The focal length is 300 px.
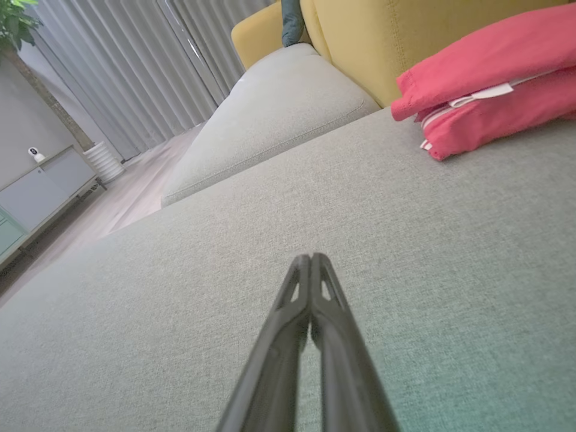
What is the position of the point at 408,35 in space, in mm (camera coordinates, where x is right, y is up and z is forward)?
(197, 296, 489)

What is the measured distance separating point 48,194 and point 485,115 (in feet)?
10.097

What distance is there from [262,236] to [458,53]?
0.250 meters

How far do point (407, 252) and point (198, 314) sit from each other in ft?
0.521

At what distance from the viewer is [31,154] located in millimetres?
2745

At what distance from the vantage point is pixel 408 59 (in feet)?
1.680

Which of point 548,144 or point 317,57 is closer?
point 548,144

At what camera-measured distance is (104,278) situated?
0.355 m

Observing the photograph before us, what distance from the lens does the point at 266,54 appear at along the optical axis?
8.555 feet

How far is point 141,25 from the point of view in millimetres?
3351

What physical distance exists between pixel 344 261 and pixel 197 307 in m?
0.120

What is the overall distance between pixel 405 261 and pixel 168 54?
403.4 centimetres

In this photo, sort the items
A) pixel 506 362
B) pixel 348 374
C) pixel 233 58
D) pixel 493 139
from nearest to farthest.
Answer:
pixel 348 374, pixel 506 362, pixel 493 139, pixel 233 58

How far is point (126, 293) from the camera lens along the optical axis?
297mm

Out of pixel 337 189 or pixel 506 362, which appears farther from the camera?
pixel 337 189

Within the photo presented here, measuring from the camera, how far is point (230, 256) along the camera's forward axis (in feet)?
0.859

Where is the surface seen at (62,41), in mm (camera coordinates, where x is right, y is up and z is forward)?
(-2462, 1907, 3417)

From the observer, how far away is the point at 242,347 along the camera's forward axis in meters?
0.184

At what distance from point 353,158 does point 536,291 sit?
8.05 inches

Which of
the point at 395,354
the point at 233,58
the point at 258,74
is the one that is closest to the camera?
the point at 395,354

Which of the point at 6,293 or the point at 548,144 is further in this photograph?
the point at 6,293

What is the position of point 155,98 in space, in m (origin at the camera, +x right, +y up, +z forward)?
(-1.572, 1.401, 3.728)

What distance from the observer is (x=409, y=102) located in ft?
0.836
